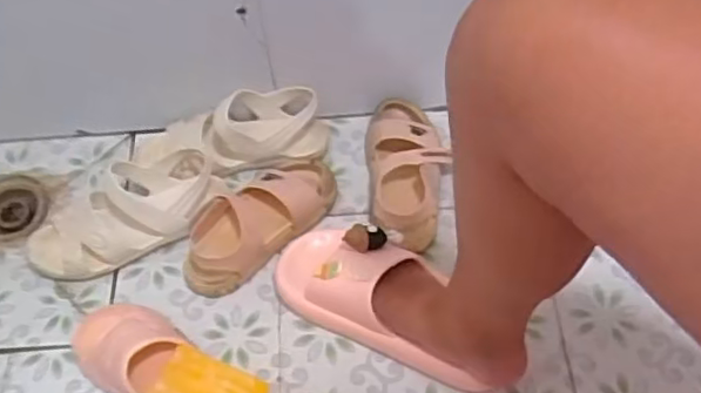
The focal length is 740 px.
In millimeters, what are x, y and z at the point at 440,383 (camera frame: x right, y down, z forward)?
(94, 194, 773)

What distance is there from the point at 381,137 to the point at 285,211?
155 millimetres

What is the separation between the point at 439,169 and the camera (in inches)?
35.92

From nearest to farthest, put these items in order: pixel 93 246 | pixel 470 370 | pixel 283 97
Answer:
pixel 470 370 < pixel 93 246 < pixel 283 97

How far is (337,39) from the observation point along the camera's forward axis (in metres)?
0.881

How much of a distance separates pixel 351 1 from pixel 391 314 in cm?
35.0

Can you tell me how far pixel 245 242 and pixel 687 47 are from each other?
1.896 feet

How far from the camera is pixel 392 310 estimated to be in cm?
75.3

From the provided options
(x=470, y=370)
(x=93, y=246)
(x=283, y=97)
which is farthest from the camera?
(x=283, y=97)

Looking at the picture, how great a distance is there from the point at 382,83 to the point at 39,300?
0.494m

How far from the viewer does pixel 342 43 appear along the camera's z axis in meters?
0.890

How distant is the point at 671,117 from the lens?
0.353 m

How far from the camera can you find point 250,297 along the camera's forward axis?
0.847 metres

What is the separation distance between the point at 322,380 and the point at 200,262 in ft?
0.614

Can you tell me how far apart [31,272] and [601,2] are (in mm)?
755

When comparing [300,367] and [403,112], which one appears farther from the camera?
[403,112]

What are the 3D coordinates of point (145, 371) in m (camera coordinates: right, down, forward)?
(-0.207, 0.176, 0.739)

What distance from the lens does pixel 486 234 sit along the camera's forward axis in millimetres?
502

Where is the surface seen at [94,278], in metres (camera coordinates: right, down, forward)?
(-0.304, 0.098, 0.869)

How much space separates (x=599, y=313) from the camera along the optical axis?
32.28 inches

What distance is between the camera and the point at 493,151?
0.431 m

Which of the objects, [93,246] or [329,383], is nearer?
[329,383]

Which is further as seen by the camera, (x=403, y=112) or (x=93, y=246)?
(x=403, y=112)
